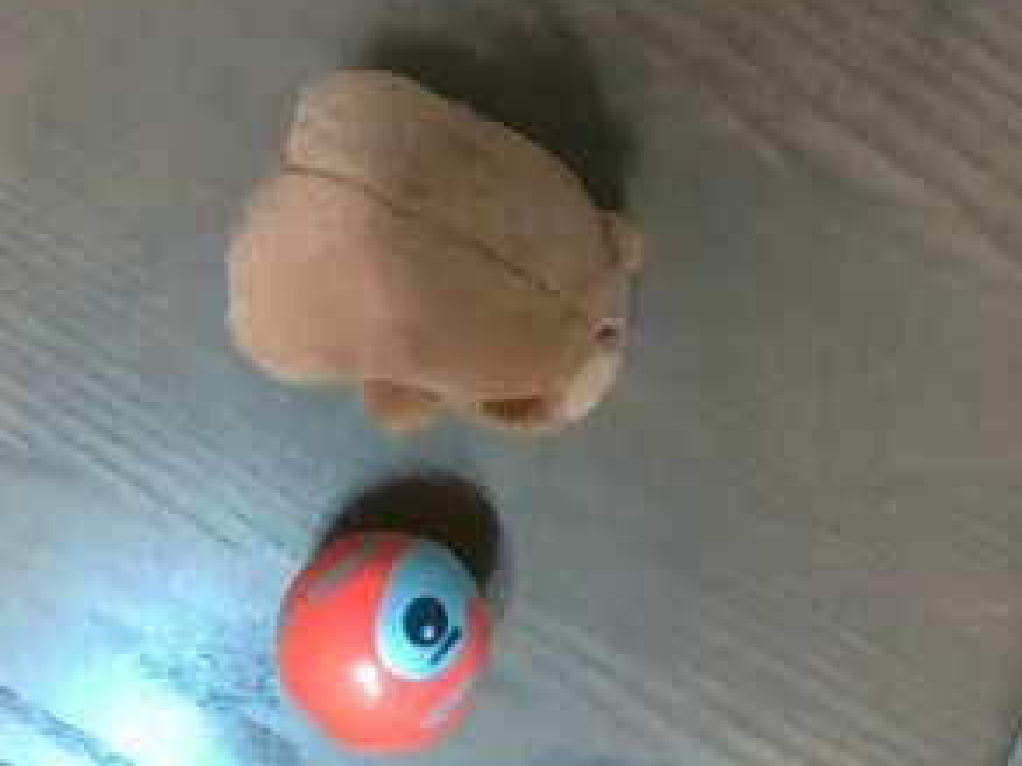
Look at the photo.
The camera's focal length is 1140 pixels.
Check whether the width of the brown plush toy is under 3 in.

no

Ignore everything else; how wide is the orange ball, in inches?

Somewhere near 2.2 in.

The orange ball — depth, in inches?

Looks like 11.5 in.

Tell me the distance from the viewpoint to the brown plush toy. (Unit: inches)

That's 10.3 in.

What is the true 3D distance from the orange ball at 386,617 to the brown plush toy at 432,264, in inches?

Around 3.7 in, point to point.

